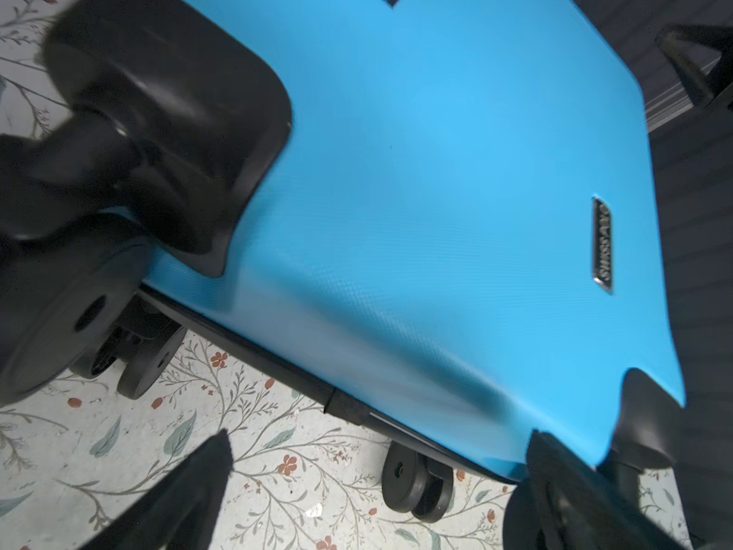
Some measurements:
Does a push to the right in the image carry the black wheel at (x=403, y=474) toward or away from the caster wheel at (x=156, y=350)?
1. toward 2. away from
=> 2.
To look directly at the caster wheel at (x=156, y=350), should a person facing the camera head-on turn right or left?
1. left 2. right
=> 2.
